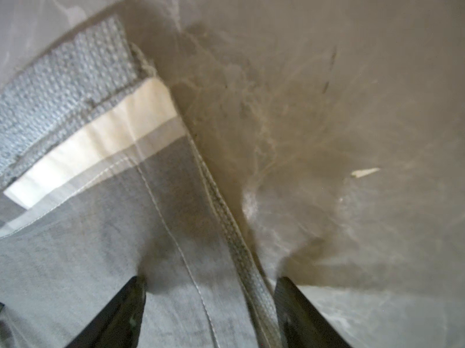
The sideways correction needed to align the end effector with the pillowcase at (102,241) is 5.2 cm to the left.
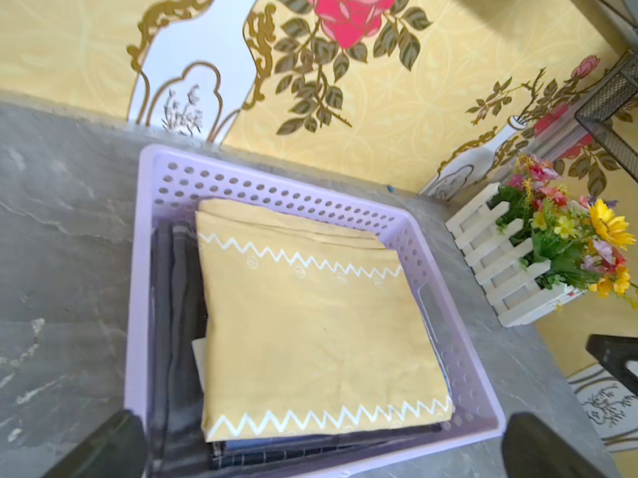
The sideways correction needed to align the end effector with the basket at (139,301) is 11.4 cm to the left.
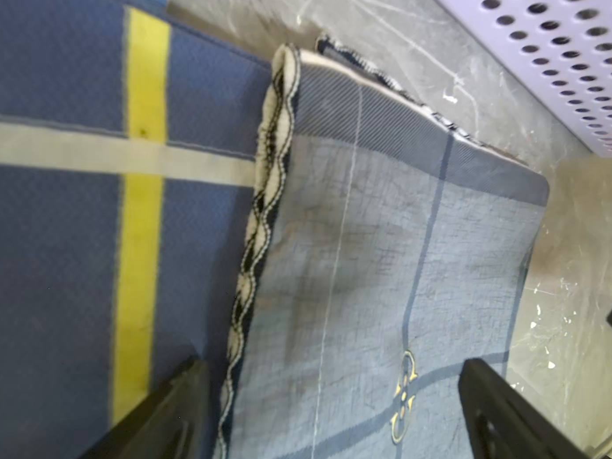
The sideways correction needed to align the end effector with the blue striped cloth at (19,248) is 7.3 cm to the left.
